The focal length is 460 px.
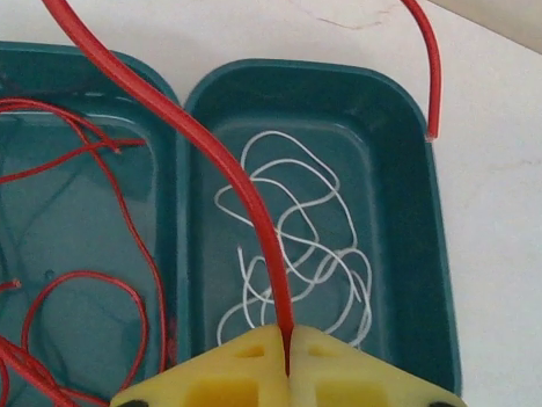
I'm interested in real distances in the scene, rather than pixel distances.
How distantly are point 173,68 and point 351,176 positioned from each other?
0.156 m

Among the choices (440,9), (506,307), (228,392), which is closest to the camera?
(228,392)

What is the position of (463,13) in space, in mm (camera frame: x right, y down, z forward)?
(184, -181, 422)

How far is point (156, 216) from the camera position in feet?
1.000

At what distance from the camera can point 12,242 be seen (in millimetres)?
285

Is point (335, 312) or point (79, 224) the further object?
point (335, 312)

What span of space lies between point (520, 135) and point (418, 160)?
6.37 inches

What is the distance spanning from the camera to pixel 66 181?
0.978 ft

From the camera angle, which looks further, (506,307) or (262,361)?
(506,307)

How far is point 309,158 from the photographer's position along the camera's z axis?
1.124 ft

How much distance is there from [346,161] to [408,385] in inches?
11.36

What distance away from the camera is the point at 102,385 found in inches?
11.01

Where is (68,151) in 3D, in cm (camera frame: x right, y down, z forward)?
(-13.3, -3.5, 30.2)

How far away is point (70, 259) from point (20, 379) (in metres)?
0.073

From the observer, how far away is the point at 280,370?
7.3 cm

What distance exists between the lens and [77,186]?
0.299 metres

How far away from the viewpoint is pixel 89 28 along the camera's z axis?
0.327 meters

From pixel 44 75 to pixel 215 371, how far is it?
0.255 metres

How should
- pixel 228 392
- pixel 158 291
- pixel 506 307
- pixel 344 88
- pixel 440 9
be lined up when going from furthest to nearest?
pixel 440 9
pixel 506 307
pixel 344 88
pixel 158 291
pixel 228 392

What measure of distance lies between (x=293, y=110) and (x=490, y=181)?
184 millimetres

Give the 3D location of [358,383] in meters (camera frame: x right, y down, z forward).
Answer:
(0.014, 0.028, 0.072)

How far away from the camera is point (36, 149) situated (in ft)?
0.975

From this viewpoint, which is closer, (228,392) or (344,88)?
(228,392)
